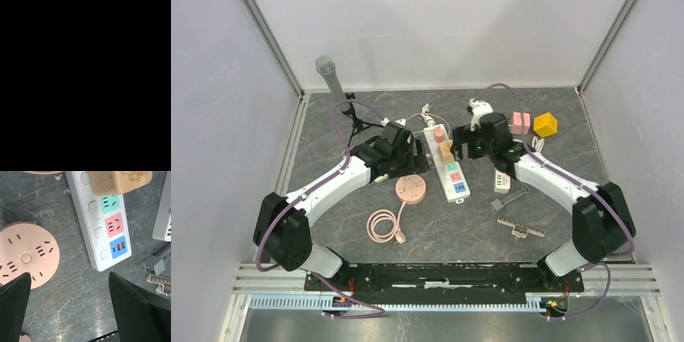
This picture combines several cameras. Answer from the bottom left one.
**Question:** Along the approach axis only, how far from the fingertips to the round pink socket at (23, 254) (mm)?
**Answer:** ~61 millimetres.

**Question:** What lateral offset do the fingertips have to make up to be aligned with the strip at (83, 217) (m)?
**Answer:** Right: 0.022 metres.

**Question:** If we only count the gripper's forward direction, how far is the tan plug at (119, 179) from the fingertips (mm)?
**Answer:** ~97 millimetres.

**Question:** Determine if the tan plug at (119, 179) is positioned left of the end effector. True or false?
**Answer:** False.

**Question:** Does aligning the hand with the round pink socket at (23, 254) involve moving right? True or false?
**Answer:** False.

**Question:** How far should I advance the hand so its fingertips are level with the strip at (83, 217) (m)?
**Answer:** ~0.118 metres.

